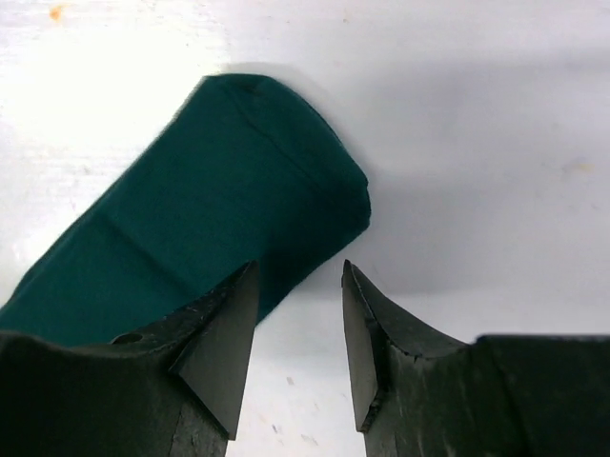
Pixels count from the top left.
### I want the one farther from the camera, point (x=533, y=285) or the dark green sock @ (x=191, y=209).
point (x=533, y=285)

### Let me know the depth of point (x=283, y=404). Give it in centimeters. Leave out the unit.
19.2

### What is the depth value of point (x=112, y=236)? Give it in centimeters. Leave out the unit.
15.4

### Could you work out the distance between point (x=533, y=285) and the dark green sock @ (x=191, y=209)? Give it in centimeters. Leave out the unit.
16.2

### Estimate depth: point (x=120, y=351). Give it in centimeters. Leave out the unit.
6.2

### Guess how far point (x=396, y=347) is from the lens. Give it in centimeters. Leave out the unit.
6.9

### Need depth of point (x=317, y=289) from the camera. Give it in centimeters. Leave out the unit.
17.3

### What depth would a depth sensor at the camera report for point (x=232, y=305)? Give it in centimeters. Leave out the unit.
10.5

